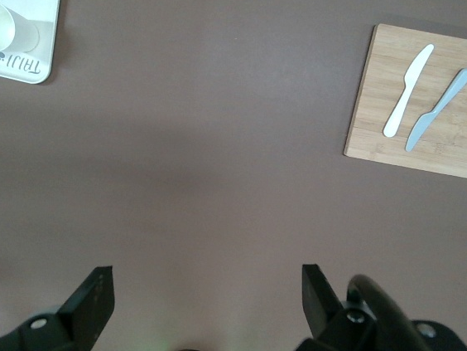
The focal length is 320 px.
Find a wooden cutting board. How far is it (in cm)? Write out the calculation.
Pixel: (450, 148)
Opposite edges: (417, 169), (442, 35)
Size in pixels = √((442 - 417)² + (169 - 35)²) = 136 px
Real size ≈ 24.0 cm
Depth = focal length · real size / size in pixels = 320 · 24.0 / 136 = 56.5 cm
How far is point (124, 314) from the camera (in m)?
0.678
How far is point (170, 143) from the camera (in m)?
0.608
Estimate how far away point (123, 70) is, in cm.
58.5
